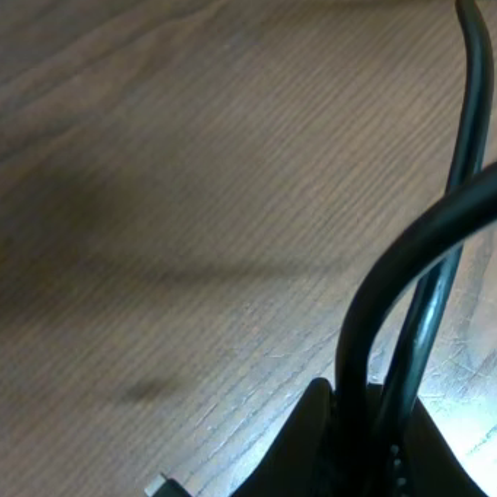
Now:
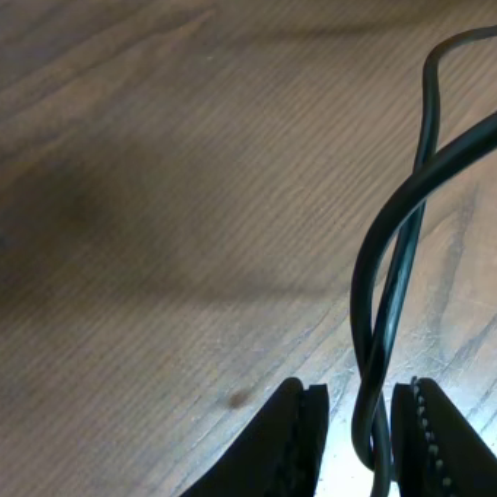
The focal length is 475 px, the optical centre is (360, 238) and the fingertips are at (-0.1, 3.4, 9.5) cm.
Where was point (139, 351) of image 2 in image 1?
[153, 357]
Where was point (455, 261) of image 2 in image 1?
[484, 262]
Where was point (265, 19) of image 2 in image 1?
[287, 3]
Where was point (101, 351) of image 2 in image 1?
[114, 357]
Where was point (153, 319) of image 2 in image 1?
[168, 323]
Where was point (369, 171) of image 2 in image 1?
[394, 166]
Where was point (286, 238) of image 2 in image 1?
[307, 237]
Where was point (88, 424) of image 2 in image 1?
[100, 433]
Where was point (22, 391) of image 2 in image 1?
[33, 397]
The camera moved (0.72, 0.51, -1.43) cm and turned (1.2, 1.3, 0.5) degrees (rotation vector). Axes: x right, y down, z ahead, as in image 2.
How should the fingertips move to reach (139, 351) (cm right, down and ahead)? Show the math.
Match in image 1: (153, 357)
Lens distortion: small
Corrected for the turn = (153, 357) rotated by (-1.2, -1.3, -0.5) degrees = (140, 371)
Shift in y = 371 - 351 = 20 px
Pixels from centre = 371 - 238 = 133 px
Depth = (focal length * move down - pixels from centre * move ahead) / shift = (475 * 0.51 - 133 * (-1.43)) / 20 = (242.25 - (-190.19)) / 20 = 432.44 / 20 = 21.6 cm
Right of the camera = (x - centre x) * depth / focal length = (139 - 360) * 21.6 / 475 = -10.0 cm
Down from the camera = (y - centre y) * depth / focal length = (351 - 238) * 21.6 / 475 = 5.1 cm
Offset = (right, down, depth) - fingertips = (-10.0, 5.1, 21.6) - (-0.1, 3.4, 9.5) = (-9.9, 1.7, 12.1) cm
If I closed now, would that point be between the fingertips? no
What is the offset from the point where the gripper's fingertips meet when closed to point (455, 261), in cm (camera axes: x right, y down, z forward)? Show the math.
Match in image 1: (484, 262)
Lens distortion: small
Corrected for the turn = (484, 262) rotated by (-1.2, -1.3, -0.5) degrees = (473, 271)
Shift in x = 473 - 455 = 18 px
Pixels from centre = 473 - 360 = 113 px
Depth = (focal length * move right - pixels from centre * move ahead) / shift = (475 * 0.72 - 113 * (-1.43)) / 18 = (342 - (-161.59)) / 18 = 503.59 / 18 = 28.0 cm
Right of the camera = (x - centre x) * depth / focal length = (455 - 360) * 28.0 / 475 = 5.6 cm
Down from the camera = (y - centre y) * depth / focal length = (261 - 238) * 28.0 / 475 = 1.4 cm
Offset = (right, down, depth) - fingertips = (5.6, 1.4, 28.0) - (-0.1, 3.4, 9.5) = (5.7, -2.0, 18.5) cm
If I closed now, would that point be between the fingertips? no
